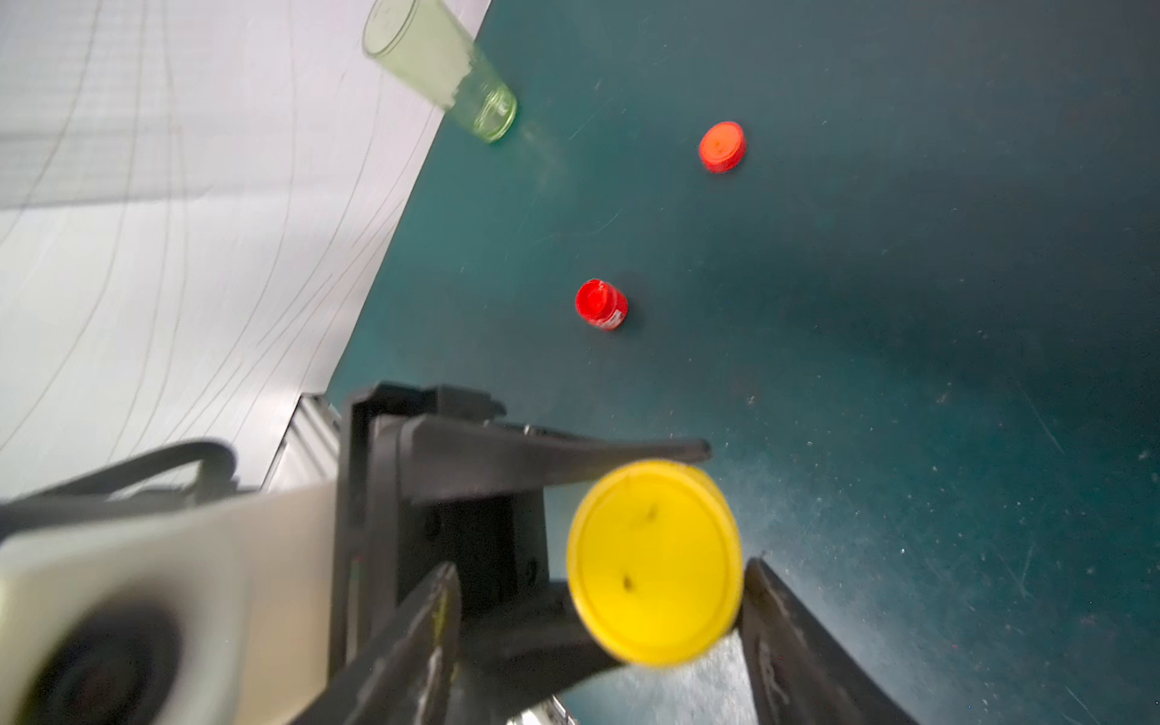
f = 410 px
Applying a synthetic depth-of-field filter focused right near the lens, which would lose more detail, the red lid located at (722, 144) or the yellow lid located at (654, 539)?
The red lid.
Would the yellow lid located at (654, 539) need a longer hook than the red lid located at (722, 144) to pull it in to the camera?
No.
Reading the photo row by row from the bottom, which of the red lid located at (722, 144) or the yellow lid located at (654, 539) would you reach first?
The yellow lid.
